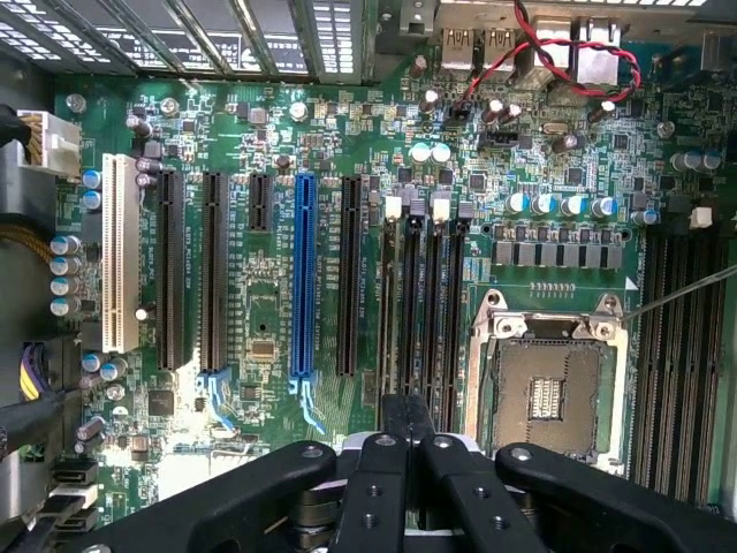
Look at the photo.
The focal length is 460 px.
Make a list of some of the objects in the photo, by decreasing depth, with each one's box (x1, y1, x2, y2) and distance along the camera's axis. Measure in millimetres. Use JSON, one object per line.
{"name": "black pcie slot", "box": [336, 176, 362, 377], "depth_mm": 203}
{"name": "cylindrical capacitor", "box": [631, 210, 658, 226], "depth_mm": 203}
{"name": "cylindrical capacitor", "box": [670, 151, 702, 172], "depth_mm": 203}
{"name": "cylindrical capacitor", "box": [506, 192, 529, 214], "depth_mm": 202}
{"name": "cylindrical capacitor", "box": [591, 197, 617, 218], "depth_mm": 202}
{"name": "cylindrical capacitor", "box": [561, 195, 585, 217], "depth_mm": 202}
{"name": "cylindrical capacitor", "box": [531, 194, 555, 215], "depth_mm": 201}
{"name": "cylindrical capacitor", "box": [100, 357, 128, 381], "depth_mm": 200}
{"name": "cylindrical capacitor", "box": [81, 351, 109, 373], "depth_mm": 199}
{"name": "cylindrical capacitor", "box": [50, 296, 81, 317], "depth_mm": 197}
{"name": "cylindrical capacitor", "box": [50, 276, 81, 296], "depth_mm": 197}
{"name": "cylindrical capacitor", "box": [50, 257, 82, 276], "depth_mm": 196}
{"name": "cylindrical capacitor", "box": [81, 190, 102, 211], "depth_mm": 196}
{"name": "cylindrical capacitor", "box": [50, 235, 82, 256], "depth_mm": 195}
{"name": "black pcie slot", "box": [155, 171, 188, 371], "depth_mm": 195}
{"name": "cylindrical capacitor", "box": [587, 100, 616, 124], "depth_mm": 195}
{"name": "cylindrical capacitor", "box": [82, 169, 101, 189], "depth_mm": 195}
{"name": "black pcie slot", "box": [200, 172, 229, 372], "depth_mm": 194}
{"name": "white pci slot", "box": [101, 153, 139, 353], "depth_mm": 191}
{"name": "cylindrical capacitor", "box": [126, 115, 152, 138], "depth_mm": 191}

